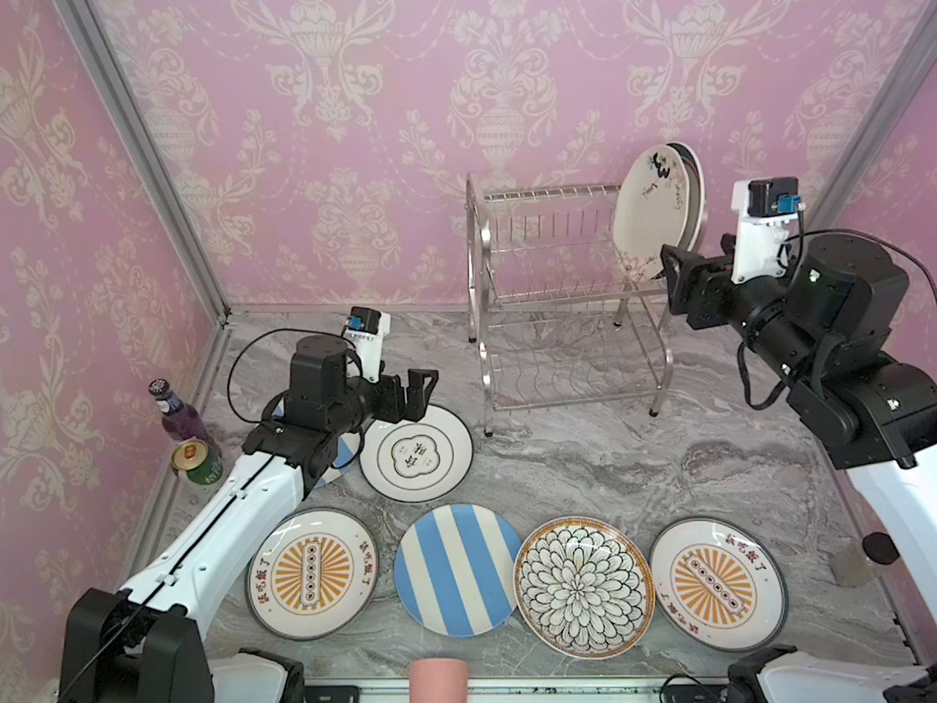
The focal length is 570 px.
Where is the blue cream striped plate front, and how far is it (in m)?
(458, 570), 0.882 m
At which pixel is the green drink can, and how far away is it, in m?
(201, 462), 0.881 m
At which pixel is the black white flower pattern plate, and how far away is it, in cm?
(585, 586), 86.0 cm
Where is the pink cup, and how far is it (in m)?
(439, 689), 0.723 m
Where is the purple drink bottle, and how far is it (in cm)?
(180, 420), 89.5 cm
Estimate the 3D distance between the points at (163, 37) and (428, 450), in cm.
76.3
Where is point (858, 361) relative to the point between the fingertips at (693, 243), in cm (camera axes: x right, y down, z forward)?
6.6, 12.9, -16.6
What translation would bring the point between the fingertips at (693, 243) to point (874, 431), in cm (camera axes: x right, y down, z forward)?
4.3, 17.9, -21.5
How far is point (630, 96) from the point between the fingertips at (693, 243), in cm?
41.1
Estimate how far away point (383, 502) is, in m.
0.950
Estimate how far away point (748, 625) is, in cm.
82.4
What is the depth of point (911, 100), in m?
0.883
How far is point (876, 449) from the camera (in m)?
0.413
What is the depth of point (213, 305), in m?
1.239
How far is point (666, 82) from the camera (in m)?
0.897
